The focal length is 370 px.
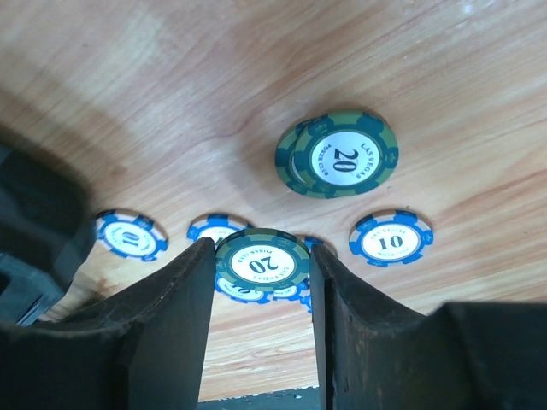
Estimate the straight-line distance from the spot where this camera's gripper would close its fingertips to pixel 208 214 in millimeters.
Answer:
44

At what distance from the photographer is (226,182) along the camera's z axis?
166 millimetres

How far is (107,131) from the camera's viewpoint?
15.2cm

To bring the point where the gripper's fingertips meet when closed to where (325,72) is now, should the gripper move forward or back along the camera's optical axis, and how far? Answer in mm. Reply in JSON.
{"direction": "back", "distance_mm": 25}

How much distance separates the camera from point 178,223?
0.19 m

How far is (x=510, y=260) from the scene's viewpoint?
183 mm

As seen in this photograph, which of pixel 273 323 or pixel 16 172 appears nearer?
pixel 16 172

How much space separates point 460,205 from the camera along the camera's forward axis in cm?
16.0

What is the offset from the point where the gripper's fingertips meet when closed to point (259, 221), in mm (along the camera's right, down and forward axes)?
(-2, -9, 33)

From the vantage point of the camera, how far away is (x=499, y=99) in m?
0.12

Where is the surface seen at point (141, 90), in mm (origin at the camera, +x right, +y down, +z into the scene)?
(-49, -43, 137)

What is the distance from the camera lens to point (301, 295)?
22.2 cm

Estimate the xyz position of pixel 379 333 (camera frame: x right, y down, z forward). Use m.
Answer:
(0.012, 0.015, 0.041)

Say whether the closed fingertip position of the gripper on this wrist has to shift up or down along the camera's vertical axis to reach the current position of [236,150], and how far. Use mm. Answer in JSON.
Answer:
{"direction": "up", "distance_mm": 40}

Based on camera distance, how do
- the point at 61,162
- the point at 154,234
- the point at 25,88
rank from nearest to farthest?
the point at 25,88, the point at 61,162, the point at 154,234

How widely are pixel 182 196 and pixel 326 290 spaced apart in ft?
0.33

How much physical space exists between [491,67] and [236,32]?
8.4 centimetres

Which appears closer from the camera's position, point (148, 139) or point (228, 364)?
point (148, 139)

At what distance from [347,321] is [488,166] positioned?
0.11 meters

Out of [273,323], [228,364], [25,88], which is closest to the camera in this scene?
[25,88]

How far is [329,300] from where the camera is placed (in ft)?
0.28

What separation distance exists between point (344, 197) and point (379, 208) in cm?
1.8

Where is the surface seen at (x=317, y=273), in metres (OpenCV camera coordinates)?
(0.014, 0.021, 0.114)

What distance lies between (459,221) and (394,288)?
0.199ft

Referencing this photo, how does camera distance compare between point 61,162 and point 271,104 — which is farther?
point 61,162

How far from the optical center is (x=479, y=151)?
0.460 ft

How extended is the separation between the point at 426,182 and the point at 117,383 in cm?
13.6
